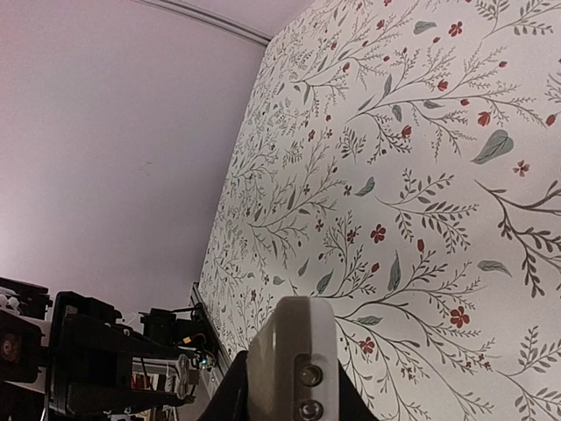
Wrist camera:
By my estimate, the spot at [83, 318] is 15.8 cm from the camera.
How much farther the spot at [249, 281] is than the spot at [521, 132] from the camera: 32.6 cm.
From the camera's viewpoint, the farther of the spot at [460, 338] and the spot at [215, 375] is the spot at [215, 375].
Going straight from the spot at [521, 132] to the spot at [249, 281] covers 41.9 cm.
By my estimate, the spot at [64, 300] is 16.6 cm from the camera.
The estimated depth of the spot at [463, 176] from the camera is 18.3 cm.
The distance separating the spot at [83, 318] and the spot at [463, 176] is roughly 27.5 cm.
The distance separating the spot at [215, 375] and the spot at [64, 300] is roughly 43.0 cm.
